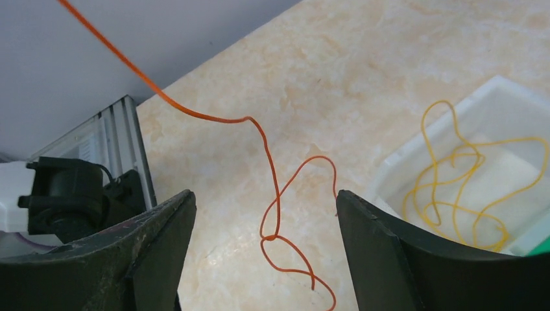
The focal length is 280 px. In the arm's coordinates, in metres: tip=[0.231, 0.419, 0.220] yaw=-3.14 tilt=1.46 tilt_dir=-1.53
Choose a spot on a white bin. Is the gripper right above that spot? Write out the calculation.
White bin: pixel (502, 113)
Spot straight below the gripper: (325, 271)
Gap right in the image ~ 0.198 m
Gap up in the image ~ 0.125 m
Image right, in the arm's axes = (cos(yaw), sin(yaw)) = (cos(-3.14), sin(-3.14)) = (-1.000, -0.002)
Image up, in the arm's axes = (-sin(yaw), cos(yaw)) = (0.002, -1.000)
Move = gap right * image right + gap up * image up = 0.198 * (-1.000, -0.002) + 0.125 * (0.002, -1.000) = (-0.198, -0.125) m
Goal = tip + move = (0.231, 0.419) + (-0.198, -0.125) = (0.033, 0.294) m
Length of the move = sqrt((-0.198)**2 + (-0.125)**2) = 0.234 m
Lined up (within 0.02 m)? 0.234 >= 0.02, so no
